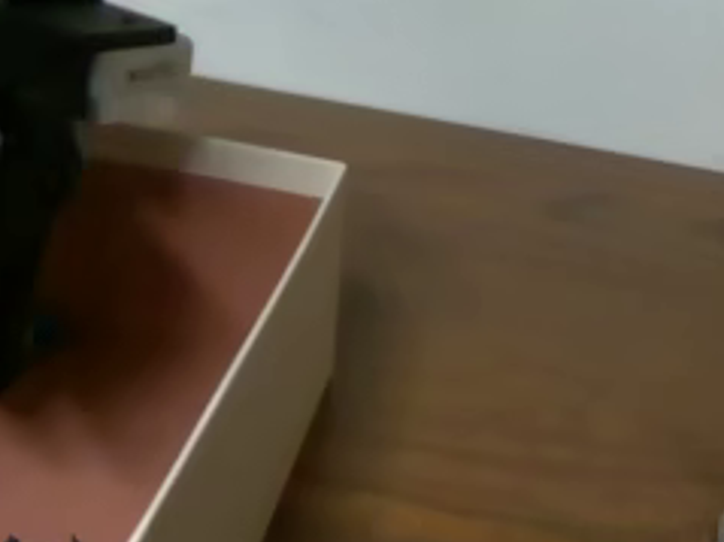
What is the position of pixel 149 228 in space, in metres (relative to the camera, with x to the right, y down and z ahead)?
(-0.073, -0.015, 0.375)

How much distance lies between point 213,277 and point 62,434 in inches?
2.89

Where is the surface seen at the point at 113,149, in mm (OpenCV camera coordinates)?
(-84, -42, 366)

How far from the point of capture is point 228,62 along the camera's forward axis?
633 millimetres

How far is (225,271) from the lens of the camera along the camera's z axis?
37.5 cm

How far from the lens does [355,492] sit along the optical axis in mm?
342

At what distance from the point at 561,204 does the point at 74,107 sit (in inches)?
12.22

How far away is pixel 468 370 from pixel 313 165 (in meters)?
0.11

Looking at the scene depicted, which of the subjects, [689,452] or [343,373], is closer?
[689,452]

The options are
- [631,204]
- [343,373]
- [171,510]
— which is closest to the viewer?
[171,510]

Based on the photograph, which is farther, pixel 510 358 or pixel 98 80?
pixel 510 358

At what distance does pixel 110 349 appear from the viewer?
387 mm

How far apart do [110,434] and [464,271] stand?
7.06 inches

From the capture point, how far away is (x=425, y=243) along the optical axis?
486 millimetres

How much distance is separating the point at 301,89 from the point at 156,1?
0.321 feet

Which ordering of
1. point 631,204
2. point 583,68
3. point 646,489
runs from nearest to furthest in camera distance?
point 646,489 < point 631,204 < point 583,68

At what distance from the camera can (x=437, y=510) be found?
334 millimetres

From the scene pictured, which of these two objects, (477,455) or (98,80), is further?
(477,455)

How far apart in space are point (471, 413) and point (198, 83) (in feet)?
1.10

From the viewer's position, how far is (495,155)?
579 millimetres

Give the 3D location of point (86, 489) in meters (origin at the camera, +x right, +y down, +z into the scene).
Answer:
(-0.086, 0.070, 0.338)

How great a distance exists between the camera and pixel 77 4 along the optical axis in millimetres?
320

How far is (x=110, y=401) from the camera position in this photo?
0.37 m
